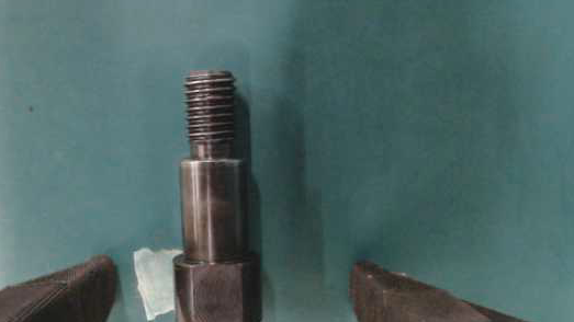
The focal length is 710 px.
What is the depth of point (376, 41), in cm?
14.1
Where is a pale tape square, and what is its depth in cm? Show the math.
Pixel: (153, 282)
Edges: (155, 319), (157, 250)
Span in the image = sqrt((157 - 155)^2 + (319 - 250)^2) = 69 px
Real span ≈ 1.6 cm
Depth = focal length * real span / span in the image = 710 * 1.6 / 69 = 16.5 cm
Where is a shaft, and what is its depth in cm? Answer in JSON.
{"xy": [216, 266], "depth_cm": 13.8}
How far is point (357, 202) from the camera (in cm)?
15.1
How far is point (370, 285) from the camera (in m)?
0.148
